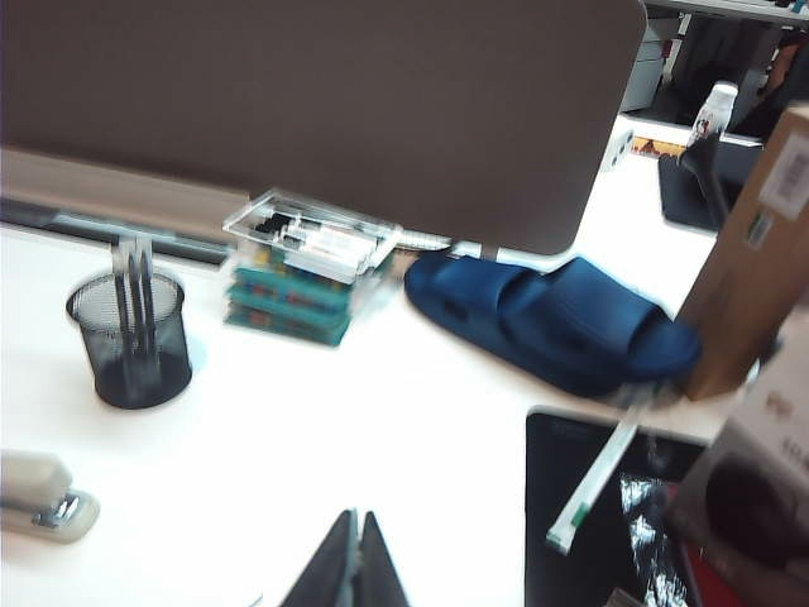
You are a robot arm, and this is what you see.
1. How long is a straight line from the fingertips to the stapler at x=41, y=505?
Approximately 401 mm.
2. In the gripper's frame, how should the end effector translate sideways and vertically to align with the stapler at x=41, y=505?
Left by 250 mm and down by 244 mm.
